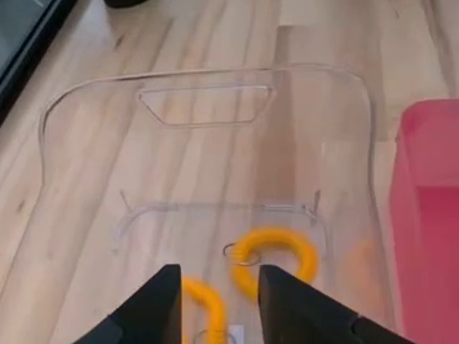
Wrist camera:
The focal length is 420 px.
<question>I need the approach-axis distance from the fingertips to the orange spring keychain located at column 265, row 236. Use a full sentence.</question>
<answer>Depth-wise, along the approach, the orange spring keychain located at column 265, row 236 lies in front of the fingers by 160mm.</answer>
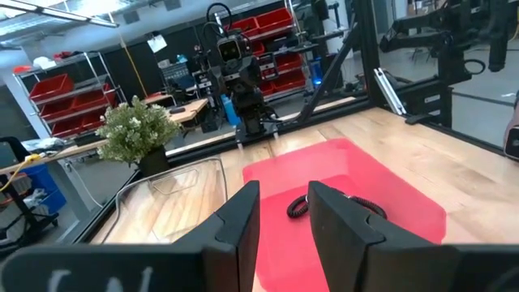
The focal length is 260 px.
<question>I need the approach-axis distance from the fingertips to the black spring keychain located at column 296, row 212. Use a full sentence.</question>
<answer>Depth-wise, along the approach, the black spring keychain located at column 296, row 212 lies in front of the fingers by 254mm.</answer>
